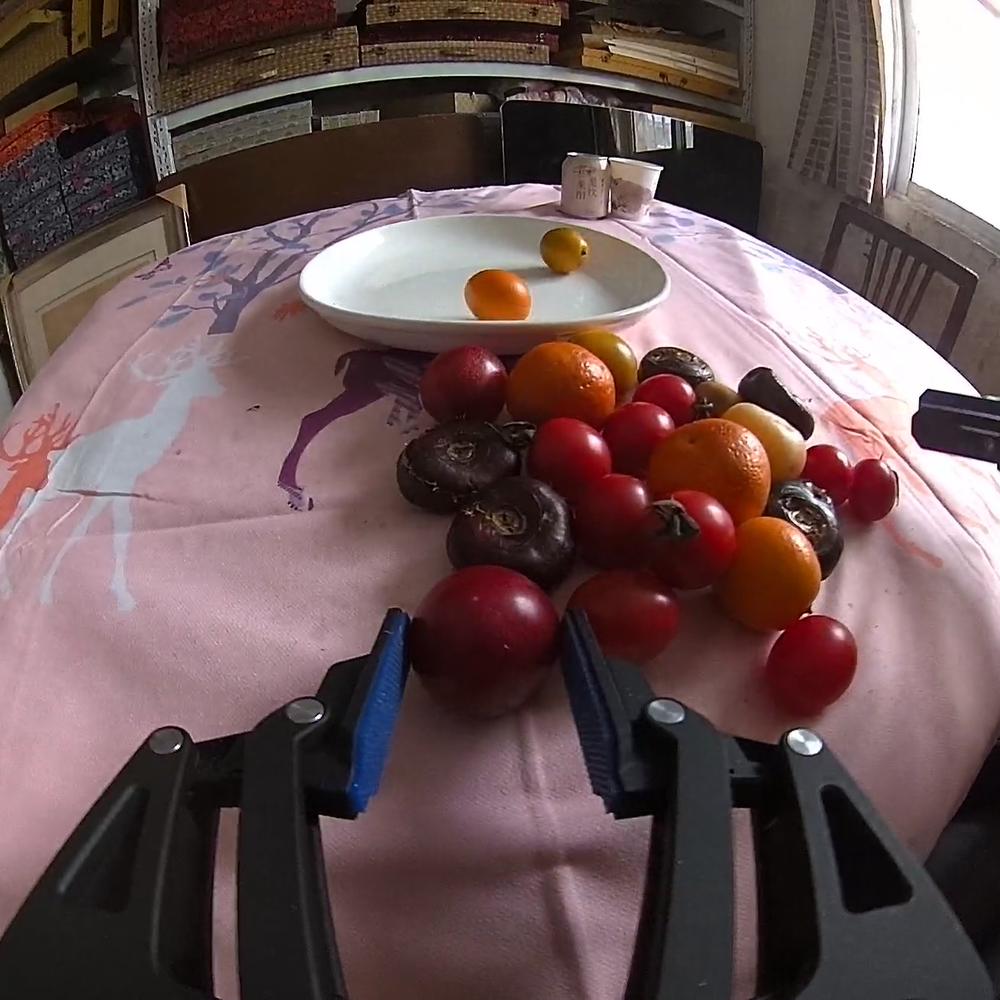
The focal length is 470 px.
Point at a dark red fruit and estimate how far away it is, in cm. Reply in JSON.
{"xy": [484, 630], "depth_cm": 10.7}
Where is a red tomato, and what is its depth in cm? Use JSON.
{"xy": [813, 658], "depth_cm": 10.4}
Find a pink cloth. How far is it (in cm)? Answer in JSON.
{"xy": [215, 536], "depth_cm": 17.0}
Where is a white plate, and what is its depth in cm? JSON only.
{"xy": [390, 286], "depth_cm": 32.5}
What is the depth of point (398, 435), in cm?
21.4
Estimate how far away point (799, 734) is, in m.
0.062
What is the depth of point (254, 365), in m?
0.266
